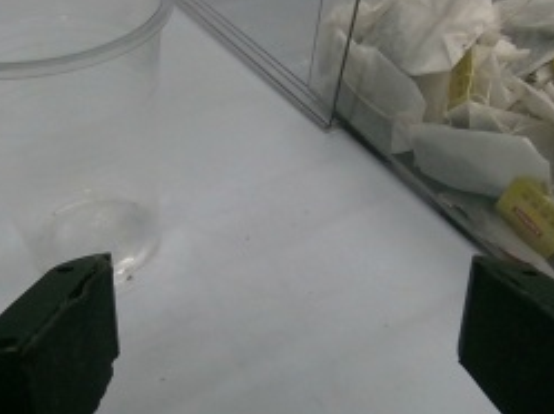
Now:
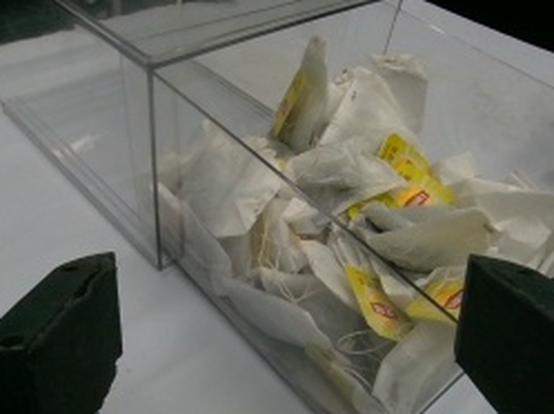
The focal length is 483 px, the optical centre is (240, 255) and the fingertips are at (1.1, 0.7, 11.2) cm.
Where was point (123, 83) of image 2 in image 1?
out of view
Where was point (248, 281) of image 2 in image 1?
[445, 122]
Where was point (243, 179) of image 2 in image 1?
[448, 17]
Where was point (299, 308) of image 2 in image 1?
[516, 137]
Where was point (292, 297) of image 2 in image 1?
[506, 128]
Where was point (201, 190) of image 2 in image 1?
[395, 33]
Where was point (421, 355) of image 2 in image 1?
out of view
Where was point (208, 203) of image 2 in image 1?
[404, 44]
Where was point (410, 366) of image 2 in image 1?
out of view
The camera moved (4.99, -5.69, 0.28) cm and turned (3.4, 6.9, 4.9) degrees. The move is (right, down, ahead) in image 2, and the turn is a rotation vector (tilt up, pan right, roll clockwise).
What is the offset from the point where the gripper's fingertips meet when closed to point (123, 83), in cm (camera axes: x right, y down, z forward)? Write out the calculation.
In image 1: out of view, so can't triangulate
Depth ≈ 18.2 cm
Right of the camera = (x − centre x) × depth ÷ focal length = (123 − 240) × 18.2 ÷ 483 = -4.4 cm
Down from the camera = (y − centre y) × depth ÷ focal length = (83 − 255) × 18.2 ÷ 483 = -6.5 cm
From the fingertips = (right, down, depth) − fingertips = (-4.4, -6.5, 18.2) − (1.1, 0.7, 11.2) = (-5.5, -7.2, 7.0) cm
Would closing now pinch that exact spot? no
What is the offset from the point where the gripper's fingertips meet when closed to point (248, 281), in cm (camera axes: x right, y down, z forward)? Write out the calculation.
In image 1: (445, 122)
Lens distortion: small
With the camera's turn undone = (445, 122) rotated by (-3.4, -6.9, -4.9) degrees = (367, 143)
Disparity in y = 143 − 281 = -138 px
Pixels from centre = 143 − 255 = -112 px
Depth = (focal length × move down − pixels from centre × move ahead) ÷ disparity = (483 × (-5.69) − (-112) × 0.28) ÷ (-138) = (-2748.27 − (-31.36)) ÷ (-138) = -2716.91 ÷ (-138) = 19.7 cm
Right of the camera = (x − centre x) × depth ÷ focal length = (248 − 240) × 19.7 ÷ 483 = 0.3 cm
Down from the camera = (y − centre y) × depth ÷ focal length = (281 − 255) × 19.7 ÷ 483 = 1.1 cm
From the fingertips = (right, down, depth) − fingertips = (0.3, 1.1, 19.7) − (1.1, 0.7, 11.2) = (-0.8, 0.4, 8.5) cm
Would closing now pinch that exact spot? no
